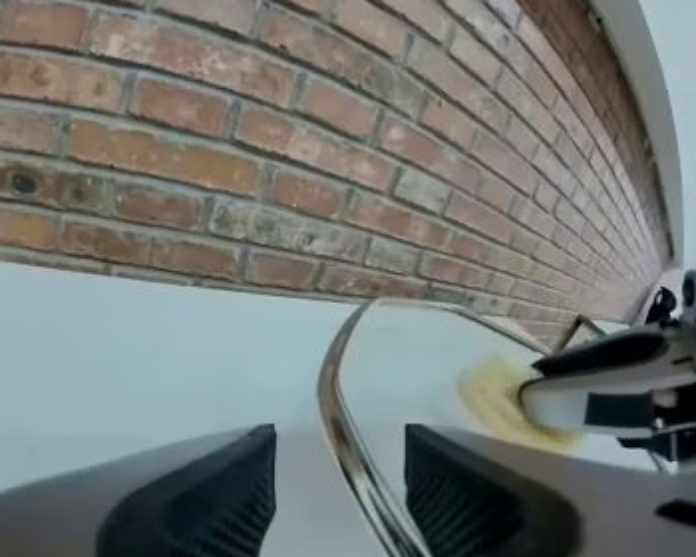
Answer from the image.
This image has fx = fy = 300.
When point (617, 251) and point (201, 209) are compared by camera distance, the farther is point (617, 251).
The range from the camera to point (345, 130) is 15.0 inches.
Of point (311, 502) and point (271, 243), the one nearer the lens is point (311, 502).
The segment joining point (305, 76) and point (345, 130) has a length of 3.4 inches.
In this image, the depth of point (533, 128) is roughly 20.5 inches.
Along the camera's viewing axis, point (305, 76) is 12.9 inches out.
